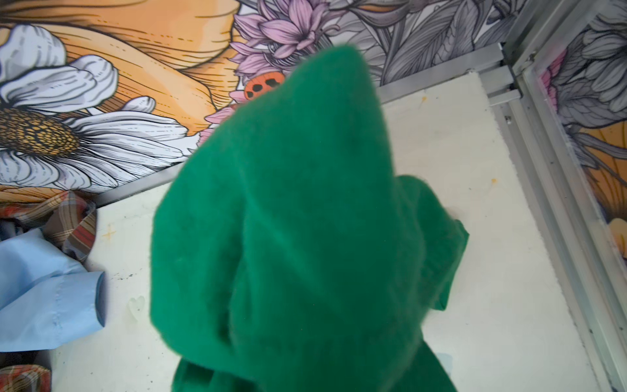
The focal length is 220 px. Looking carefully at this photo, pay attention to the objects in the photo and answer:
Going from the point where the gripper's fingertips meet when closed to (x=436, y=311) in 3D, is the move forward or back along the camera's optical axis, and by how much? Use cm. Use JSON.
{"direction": "forward", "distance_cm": 12.6}

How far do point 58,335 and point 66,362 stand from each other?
0.082 m

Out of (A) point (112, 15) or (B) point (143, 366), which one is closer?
(A) point (112, 15)

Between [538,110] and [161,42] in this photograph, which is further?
[538,110]

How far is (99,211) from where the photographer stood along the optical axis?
39.9 centimetres

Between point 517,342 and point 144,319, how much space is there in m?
0.458

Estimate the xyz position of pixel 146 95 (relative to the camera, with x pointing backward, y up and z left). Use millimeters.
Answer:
(-241, 115, 177)

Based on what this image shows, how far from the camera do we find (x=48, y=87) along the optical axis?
211 mm

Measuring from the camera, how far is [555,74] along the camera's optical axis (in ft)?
0.808

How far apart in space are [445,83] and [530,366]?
0.272 meters

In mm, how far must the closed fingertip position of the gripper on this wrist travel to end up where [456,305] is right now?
195

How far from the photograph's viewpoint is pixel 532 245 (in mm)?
205

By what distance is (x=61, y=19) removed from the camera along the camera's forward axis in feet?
0.537

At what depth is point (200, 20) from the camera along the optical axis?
18.1cm

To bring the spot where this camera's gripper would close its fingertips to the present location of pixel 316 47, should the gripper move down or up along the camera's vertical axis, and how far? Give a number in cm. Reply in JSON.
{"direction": "up", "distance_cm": 20.3}

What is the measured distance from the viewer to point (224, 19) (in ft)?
0.604

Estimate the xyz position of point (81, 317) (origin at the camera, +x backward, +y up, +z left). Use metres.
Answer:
(-0.337, -0.158, 0.349)

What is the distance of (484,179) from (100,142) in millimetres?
473

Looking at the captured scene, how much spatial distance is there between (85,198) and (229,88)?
411 mm

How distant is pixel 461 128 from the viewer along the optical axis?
0.784 ft

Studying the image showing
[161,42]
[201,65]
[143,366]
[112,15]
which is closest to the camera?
[112,15]

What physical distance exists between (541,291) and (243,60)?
349mm

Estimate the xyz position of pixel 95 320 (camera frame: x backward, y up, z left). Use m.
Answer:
(-0.341, -0.166, 0.330)

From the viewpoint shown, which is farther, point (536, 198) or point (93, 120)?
point (93, 120)

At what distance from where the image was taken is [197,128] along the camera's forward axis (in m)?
0.308

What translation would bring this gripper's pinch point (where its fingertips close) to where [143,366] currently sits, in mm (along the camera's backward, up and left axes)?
(-224, -166, 238)

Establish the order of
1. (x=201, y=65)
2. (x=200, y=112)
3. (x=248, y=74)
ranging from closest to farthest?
1. (x=201, y=65)
2. (x=248, y=74)
3. (x=200, y=112)
